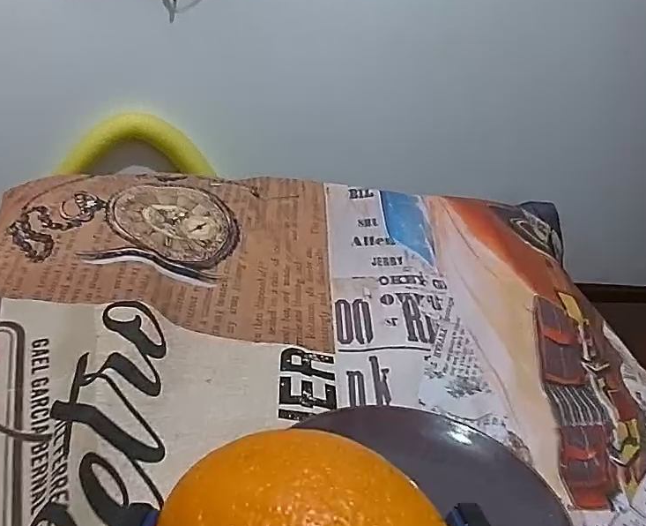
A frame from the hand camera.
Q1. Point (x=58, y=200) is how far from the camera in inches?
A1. 18.5 inches

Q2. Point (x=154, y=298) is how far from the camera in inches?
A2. 15.8 inches

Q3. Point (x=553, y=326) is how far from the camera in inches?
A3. 18.9 inches

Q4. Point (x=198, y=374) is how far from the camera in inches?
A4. 14.4 inches

